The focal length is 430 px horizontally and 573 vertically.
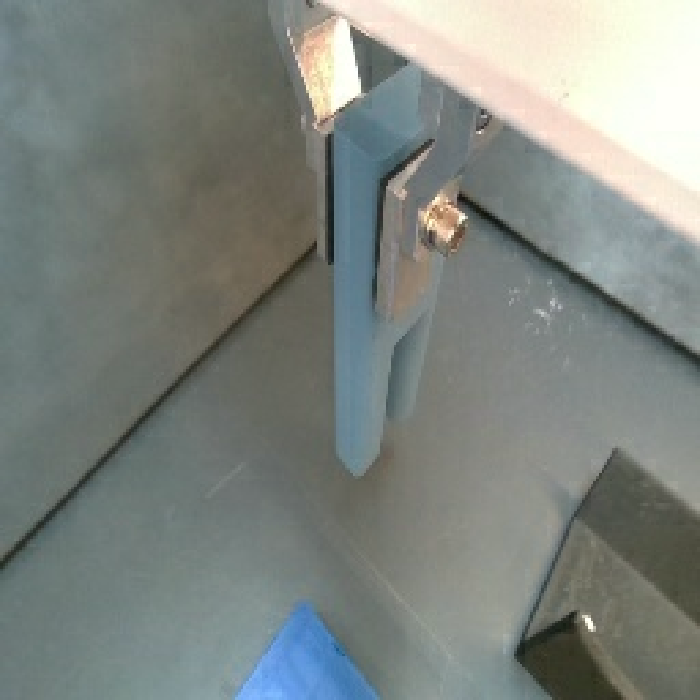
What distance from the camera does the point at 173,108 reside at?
11.76 inches

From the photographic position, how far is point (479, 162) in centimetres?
38.8

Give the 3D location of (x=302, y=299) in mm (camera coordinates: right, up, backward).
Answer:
(-33, 33, -351)

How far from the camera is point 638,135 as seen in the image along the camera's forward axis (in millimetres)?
61

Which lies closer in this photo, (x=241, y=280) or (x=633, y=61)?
(x=633, y=61)

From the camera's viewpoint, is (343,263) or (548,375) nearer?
(343,263)

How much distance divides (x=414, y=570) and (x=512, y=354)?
0.490 feet

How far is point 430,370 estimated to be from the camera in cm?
32.2

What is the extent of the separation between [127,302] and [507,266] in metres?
0.301

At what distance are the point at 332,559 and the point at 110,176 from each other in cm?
23.3

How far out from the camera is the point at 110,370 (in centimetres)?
28.2

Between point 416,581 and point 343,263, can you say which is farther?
point 416,581

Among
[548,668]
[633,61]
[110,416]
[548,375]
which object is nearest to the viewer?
[633,61]

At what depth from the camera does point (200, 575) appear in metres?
0.257

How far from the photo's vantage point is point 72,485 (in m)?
0.272

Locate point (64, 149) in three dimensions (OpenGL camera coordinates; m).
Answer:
(-0.172, 0.095, -0.263)

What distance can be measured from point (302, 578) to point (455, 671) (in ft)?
0.310

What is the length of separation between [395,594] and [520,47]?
23.4cm

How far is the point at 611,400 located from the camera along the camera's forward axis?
1.022 feet

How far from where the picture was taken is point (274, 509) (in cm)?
27.5

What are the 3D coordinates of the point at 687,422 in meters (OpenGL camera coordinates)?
(0.248, -0.038, -0.304)

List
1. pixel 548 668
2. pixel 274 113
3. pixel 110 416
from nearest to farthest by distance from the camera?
pixel 548 668 < pixel 110 416 < pixel 274 113

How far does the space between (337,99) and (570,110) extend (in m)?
0.071
